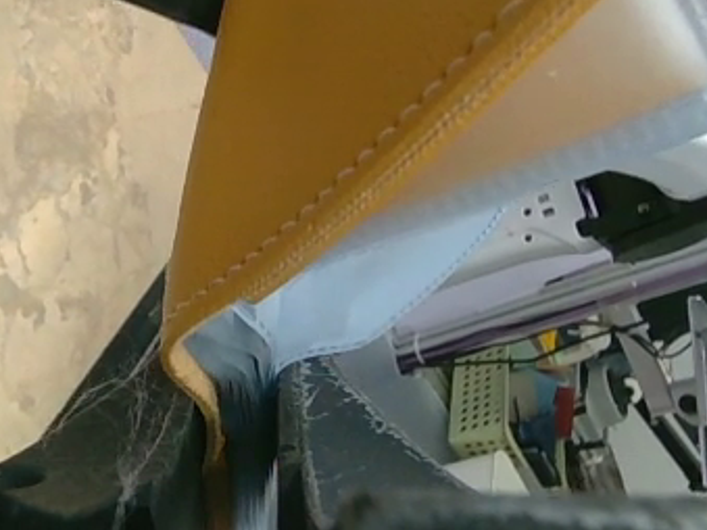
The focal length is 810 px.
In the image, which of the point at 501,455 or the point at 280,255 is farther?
the point at 501,455

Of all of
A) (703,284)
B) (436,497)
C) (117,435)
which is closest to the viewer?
(436,497)

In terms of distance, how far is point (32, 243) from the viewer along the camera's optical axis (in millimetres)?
579

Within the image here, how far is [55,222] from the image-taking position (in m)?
0.605

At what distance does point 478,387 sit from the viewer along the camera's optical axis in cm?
111.7

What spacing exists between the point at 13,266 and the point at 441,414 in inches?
26.69

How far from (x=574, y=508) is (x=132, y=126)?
0.737m

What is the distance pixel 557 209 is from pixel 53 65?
16.59 inches

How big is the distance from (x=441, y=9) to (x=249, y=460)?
66 millimetres

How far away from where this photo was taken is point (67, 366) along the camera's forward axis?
1.889 ft

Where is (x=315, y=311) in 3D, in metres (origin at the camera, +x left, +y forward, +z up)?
(0.006, 0.127, -0.007)

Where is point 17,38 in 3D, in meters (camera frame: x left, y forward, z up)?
(0.273, 0.627, 0.183)

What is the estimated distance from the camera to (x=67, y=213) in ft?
2.029

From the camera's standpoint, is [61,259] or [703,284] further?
[703,284]

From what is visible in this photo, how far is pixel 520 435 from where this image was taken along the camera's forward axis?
1.124 metres

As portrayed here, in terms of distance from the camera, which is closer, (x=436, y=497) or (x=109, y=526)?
(x=436, y=497)

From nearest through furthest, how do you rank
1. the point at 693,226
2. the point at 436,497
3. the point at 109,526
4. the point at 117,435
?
1. the point at 436,497
2. the point at 109,526
3. the point at 117,435
4. the point at 693,226

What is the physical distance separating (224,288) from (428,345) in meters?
0.965

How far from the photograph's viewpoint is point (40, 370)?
0.553 m

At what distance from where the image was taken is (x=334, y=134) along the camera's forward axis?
90 millimetres

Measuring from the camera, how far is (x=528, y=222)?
571 millimetres

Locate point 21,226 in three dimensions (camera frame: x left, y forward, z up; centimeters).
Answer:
(24.1, 57.3, 2.8)

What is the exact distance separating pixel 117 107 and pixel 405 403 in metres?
0.516
